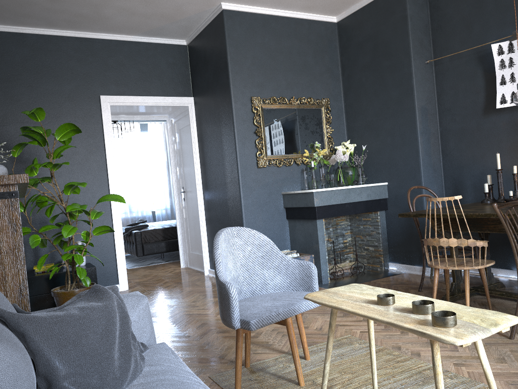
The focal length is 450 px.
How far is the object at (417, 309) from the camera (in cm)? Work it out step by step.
Edges: (377, 294), (456, 324)
Real span ~ 28.3 cm
Span in pixels = sqrt((456 - 377)**2 + (324 - 294)**2) = 85 px
Depth = focal length * real span / span in pixels = 450 * 28.3 / 85 = 149.8 cm
